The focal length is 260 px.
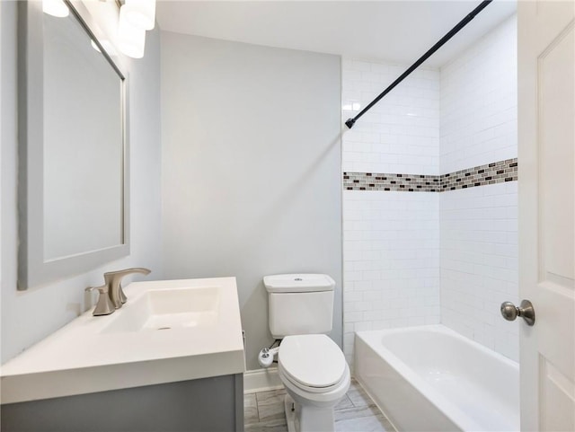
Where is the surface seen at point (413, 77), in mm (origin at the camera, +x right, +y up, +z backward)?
(1032, 1131, -2137)

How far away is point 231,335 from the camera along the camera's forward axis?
0.69 meters

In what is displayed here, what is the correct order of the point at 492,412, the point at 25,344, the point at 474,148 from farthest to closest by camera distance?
1. the point at 474,148
2. the point at 492,412
3. the point at 25,344

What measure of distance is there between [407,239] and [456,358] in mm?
922

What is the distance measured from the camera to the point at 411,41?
1.87m

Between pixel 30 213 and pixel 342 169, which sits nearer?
pixel 30 213

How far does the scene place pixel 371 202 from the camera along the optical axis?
6.79 ft

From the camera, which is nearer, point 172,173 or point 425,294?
point 172,173

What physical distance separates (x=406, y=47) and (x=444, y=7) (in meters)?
0.38

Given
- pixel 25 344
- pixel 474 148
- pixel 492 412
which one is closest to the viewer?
pixel 25 344

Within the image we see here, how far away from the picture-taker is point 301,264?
193 centimetres

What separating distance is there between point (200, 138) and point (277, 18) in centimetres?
90

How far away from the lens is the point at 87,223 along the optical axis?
0.90 metres

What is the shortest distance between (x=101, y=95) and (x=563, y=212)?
1462mm

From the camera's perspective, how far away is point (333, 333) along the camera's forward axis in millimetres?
1988

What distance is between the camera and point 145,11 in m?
0.99

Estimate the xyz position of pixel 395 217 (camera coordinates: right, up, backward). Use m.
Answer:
(0.87, -0.01, -2.11)

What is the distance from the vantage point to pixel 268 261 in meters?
1.88

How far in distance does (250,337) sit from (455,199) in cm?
186

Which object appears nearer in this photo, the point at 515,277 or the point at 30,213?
the point at 30,213

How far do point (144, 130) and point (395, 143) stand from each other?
1795mm

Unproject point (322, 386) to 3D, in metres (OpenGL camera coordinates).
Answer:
(0.16, -0.79, -1.21)

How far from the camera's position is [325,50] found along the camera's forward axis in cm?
196
